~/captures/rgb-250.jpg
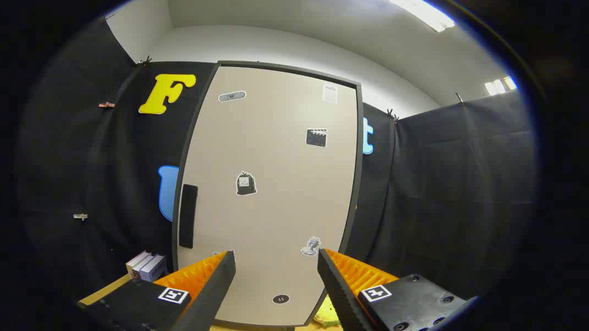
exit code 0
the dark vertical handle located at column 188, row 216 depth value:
12 inches
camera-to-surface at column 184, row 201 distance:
12 inches
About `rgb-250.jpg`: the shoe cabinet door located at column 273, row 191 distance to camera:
14 inches
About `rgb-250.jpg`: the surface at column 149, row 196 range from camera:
25 inches
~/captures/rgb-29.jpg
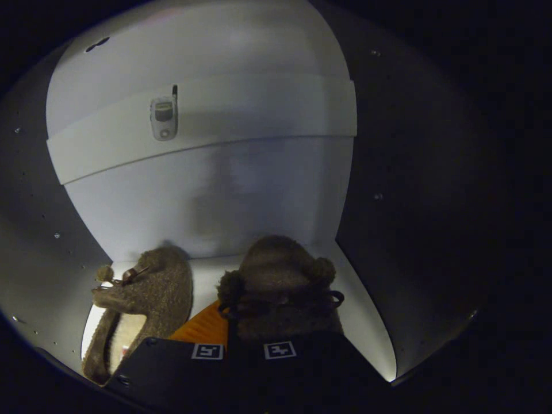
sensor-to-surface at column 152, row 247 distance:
9 inches
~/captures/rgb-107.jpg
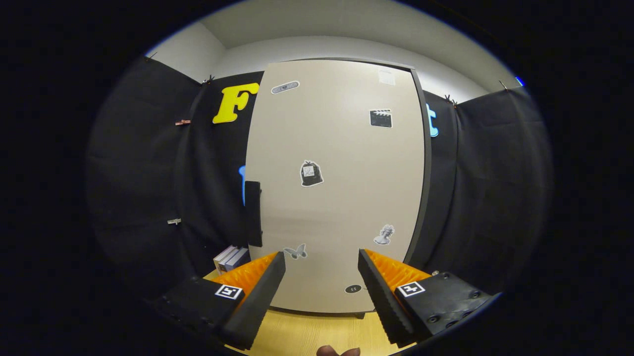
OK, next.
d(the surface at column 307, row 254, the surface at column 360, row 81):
16 inches
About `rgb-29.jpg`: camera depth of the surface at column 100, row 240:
8 inches
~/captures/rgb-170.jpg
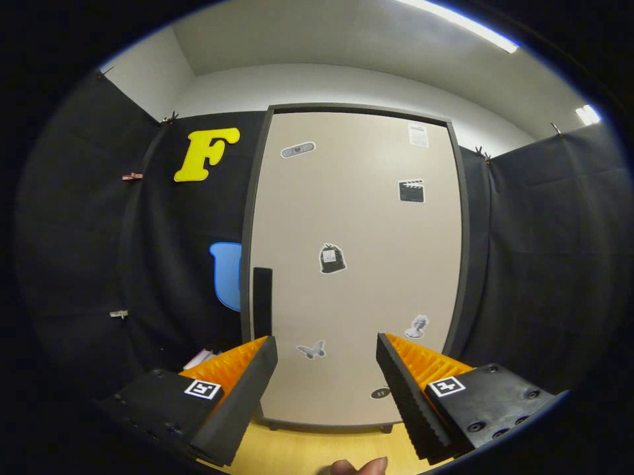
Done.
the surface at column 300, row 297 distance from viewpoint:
12 inches
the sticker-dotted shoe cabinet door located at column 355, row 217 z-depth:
13 inches
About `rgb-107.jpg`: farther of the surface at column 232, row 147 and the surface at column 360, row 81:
the surface at column 232, row 147
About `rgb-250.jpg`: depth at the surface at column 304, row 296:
13 inches
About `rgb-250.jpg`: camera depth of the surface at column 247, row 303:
12 inches
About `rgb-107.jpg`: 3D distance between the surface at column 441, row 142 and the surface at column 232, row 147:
49 inches
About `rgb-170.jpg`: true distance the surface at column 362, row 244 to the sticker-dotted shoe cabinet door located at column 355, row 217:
2 inches
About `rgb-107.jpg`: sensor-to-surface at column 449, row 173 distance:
31 inches
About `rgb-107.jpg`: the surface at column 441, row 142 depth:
31 inches
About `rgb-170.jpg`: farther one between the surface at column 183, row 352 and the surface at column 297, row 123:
the surface at column 183, row 352
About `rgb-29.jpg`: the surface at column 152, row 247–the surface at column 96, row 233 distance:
4 inches
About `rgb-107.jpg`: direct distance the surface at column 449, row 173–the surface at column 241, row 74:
61 inches
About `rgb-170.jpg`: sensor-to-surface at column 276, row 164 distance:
13 inches
